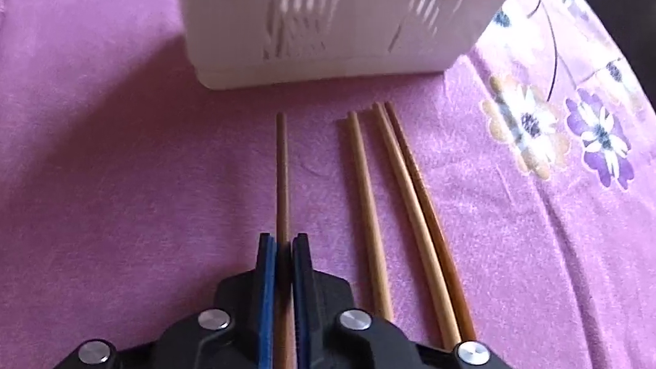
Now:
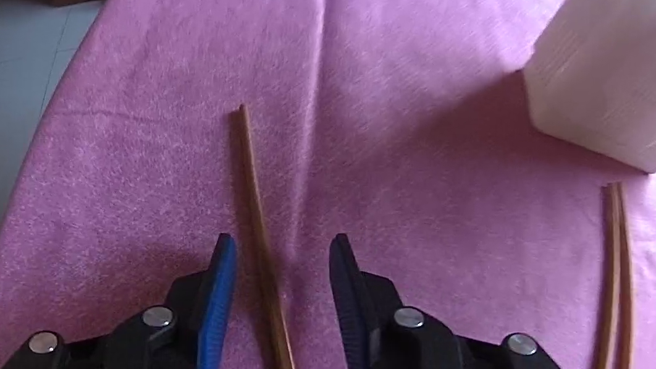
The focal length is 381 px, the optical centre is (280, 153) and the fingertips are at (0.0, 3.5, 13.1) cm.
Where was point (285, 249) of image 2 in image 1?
out of view
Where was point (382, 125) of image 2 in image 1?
[18, 164]
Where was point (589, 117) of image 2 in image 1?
[241, 55]
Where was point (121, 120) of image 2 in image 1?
out of view
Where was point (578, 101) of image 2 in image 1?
[202, 42]
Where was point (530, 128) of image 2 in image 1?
[202, 92]
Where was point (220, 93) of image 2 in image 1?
out of view
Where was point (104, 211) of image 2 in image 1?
out of view
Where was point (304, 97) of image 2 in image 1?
out of view
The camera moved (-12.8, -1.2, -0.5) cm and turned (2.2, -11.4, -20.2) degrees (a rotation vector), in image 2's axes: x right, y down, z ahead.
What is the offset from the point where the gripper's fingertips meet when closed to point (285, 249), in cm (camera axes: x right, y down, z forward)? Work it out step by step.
Match in image 1: out of view, so can't triangulate
Estimated depth ≈ 14.0 cm
Right of the camera = (x - centre x) × depth / focal length = (285 - 280) × 14.0 / 381 = 0.2 cm
Down from the camera = (y - centre y) × depth / focal length = (249 - 153) × 14.0 / 381 = 3.5 cm
Offset = (right, down, depth) - fingertips = (0.2, 3.5, 14.0) - (0.0, 3.5, 13.1) = (0.2, 0.0, 0.9) cm
Between the fingers? maybe
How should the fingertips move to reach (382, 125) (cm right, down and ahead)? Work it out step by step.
Match in image 1: (18, 164)
Lens distortion: too large to triangulate
Estimated depth ≈ 16.7 cm
Right of the camera = (x - centre x) × depth / focal length = (382 - 280) × 16.7 / 381 = 4.5 cm
Down from the camera = (y - centre y) × depth / focal length = (125 - 153) × 16.7 / 381 = -1.2 cm
Offset = (right, down, depth) - fingertips = (4.5, -1.2, 16.7) - (0.0, 3.5, 13.1) = (4.5, -4.7, 3.6) cm
Between the fingers? no
